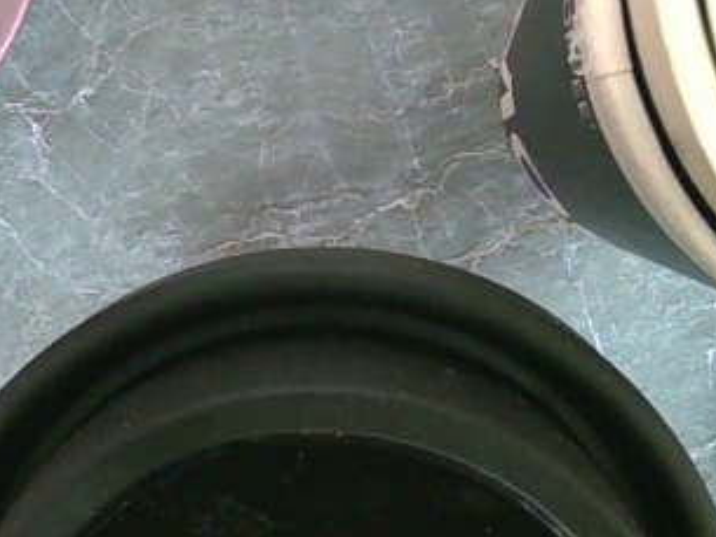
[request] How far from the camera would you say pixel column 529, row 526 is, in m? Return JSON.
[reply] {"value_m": 0.076}
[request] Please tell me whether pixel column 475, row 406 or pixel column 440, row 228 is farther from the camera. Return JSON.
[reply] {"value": "pixel column 440, row 228"}
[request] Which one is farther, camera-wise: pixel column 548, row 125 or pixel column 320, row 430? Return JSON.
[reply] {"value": "pixel column 548, row 125"}
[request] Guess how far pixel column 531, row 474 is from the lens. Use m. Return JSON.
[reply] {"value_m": 0.074}
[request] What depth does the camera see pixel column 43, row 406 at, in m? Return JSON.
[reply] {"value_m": 0.088}
